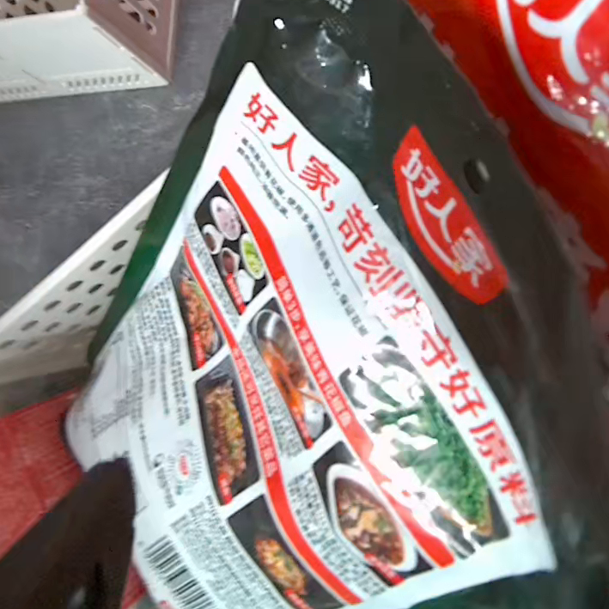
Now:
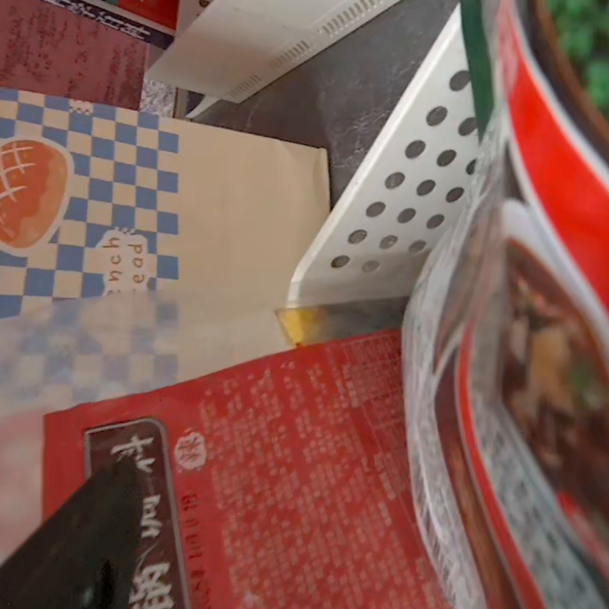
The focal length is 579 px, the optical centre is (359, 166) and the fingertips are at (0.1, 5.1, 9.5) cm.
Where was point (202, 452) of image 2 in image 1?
out of view
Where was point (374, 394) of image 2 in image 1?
[42, 453]
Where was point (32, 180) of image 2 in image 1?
out of view
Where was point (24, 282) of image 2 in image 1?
out of view
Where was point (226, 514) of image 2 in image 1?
out of view
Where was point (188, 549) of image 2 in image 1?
out of view
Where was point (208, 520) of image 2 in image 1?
out of view
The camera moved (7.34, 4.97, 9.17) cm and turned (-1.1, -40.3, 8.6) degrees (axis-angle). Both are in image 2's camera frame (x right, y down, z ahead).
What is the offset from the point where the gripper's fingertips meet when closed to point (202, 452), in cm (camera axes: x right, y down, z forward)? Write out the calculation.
Match in image 1: out of view, so can't triangulate
Depth by eye ≈ 17.6 cm
Right of the camera ≈ -4.8 cm
Down from the camera ≈ 8.1 cm
Offset = (right, down, depth) − fingertips = (-4.8, 8.1, 17.6) − (0.1, 5.1, 9.5) = (-4.9, 3.0, 8.1) cm
Would closing now pinch that exact spot? no
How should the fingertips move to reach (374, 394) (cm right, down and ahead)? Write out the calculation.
Match in image 1: (42, 453)
Lens distortion: small
Corrected for the turn = (42, 453) rotated by (1.1, 40.3, -8.6) degrees = (518, 426)
Disparity in x = 518 − 374 = 144 px
Pixels from centre = 518 − 359 = 159 px
Depth = (focal length × move right − pixels from centre × move ahead) / disparity = (579 × 7.34 − 159 × 9.17) / 144 = (4249.86 − 1458.03) / 144 = 2791.83 / 144 = 19.4 cm
Right of the camera ≈ 0.5 cm
Down from the camera ≈ 7.1 cm
Offset = (right, down, depth) − fingertips = (0.5, 7.1, 19.4) − (0.1, 5.1, 9.5) = (0.4, 2.0, 9.9) cm
Would closing now pinch that exact spot? no
